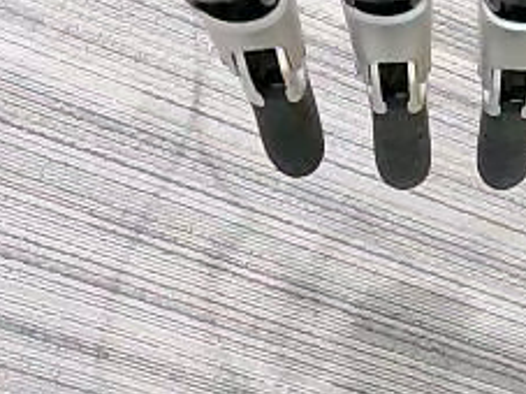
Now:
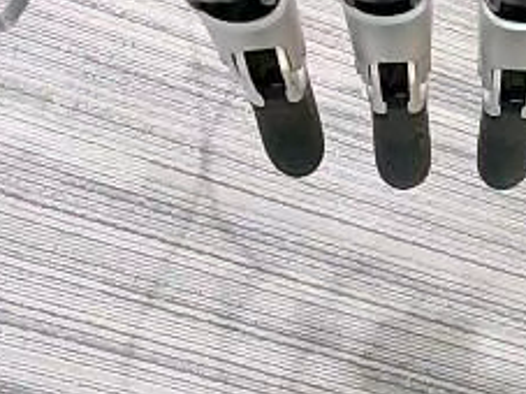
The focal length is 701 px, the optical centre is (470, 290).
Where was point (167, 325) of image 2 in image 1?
[155, 263]
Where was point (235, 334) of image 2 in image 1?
[224, 275]
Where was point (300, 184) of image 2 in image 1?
hidden
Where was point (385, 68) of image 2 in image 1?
on the gripper
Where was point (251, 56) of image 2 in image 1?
on the gripper
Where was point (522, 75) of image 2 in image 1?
on the gripper
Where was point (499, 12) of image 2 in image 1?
on the gripper
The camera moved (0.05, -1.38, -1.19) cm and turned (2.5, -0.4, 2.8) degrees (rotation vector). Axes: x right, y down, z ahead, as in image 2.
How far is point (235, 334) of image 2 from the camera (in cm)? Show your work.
Match in image 1: (224, 275)
Lens distortion: small
With the camera's turn undone = (224, 275) rotated by (-2.5, 0.4, -2.8) degrees = (230, 317)
Shift in y = 317 − 334 = -17 px
Pixels from centre = 317 − 290 = 27 px
Depth = (focal length × move down − pixels from centre × move ahead) / shift = (701 × (-1.38) − 27 × (-1.19)) / (-17) = (-967.38 − (-32.13)) / (-17) = -935.25 / (-17) = 55.0 cm
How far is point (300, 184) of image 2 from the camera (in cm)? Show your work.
Match in image 1: hidden, so can't triangulate
Depth by eye ≈ 57.4 cm
